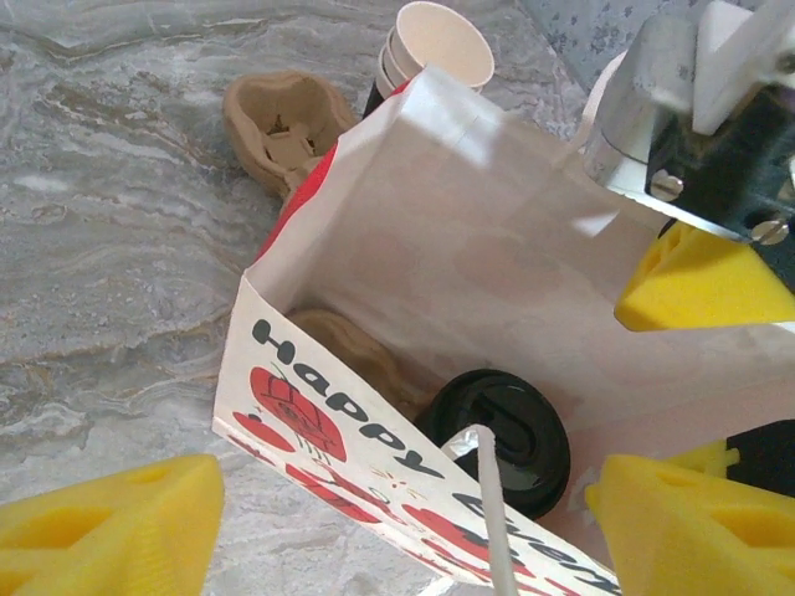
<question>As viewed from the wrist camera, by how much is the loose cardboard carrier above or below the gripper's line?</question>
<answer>up: 2.5 cm</answer>
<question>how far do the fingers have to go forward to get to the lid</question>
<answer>14.3 cm</answer>
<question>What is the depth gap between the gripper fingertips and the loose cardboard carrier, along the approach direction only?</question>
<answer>38.9 cm</answer>
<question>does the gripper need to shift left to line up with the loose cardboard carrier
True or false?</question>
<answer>true</answer>
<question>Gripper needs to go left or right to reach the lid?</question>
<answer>right</answer>
